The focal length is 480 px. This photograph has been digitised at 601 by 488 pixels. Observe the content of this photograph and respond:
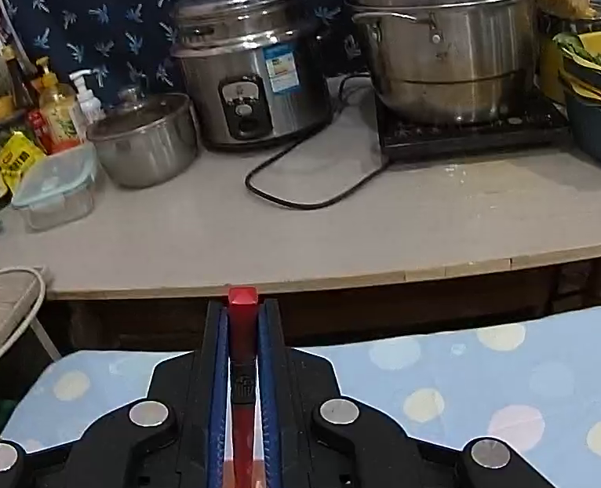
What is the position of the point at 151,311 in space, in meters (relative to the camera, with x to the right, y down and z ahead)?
(-0.224, 0.106, 0.711)

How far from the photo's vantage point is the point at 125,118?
2.417 ft

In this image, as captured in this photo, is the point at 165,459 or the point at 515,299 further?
the point at 515,299

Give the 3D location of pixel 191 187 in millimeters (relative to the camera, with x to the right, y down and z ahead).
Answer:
(-169, -88, 744)

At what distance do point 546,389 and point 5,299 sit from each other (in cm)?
60.9

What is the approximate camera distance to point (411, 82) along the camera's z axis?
0.622m

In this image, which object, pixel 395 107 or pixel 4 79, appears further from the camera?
pixel 4 79

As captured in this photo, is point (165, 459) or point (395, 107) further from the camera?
point (395, 107)

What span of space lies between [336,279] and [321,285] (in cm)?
1.9

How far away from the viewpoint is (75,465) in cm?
6.1

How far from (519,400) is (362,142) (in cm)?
49.0

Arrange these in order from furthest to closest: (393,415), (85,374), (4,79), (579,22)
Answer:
(4,79)
(579,22)
(85,374)
(393,415)

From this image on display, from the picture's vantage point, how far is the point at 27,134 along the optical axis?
84.4 cm

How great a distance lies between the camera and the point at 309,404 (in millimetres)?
85

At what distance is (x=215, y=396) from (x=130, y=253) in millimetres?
571

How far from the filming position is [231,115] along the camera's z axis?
74.1cm

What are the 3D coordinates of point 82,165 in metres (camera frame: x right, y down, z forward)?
(-0.359, -0.126, 0.741)

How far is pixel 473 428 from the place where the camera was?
0.363m

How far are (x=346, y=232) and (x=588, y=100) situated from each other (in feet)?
1.164

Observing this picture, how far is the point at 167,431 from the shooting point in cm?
7.3

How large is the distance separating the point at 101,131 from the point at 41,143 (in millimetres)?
252

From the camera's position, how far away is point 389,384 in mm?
423

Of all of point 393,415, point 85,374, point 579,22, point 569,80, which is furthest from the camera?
point 579,22
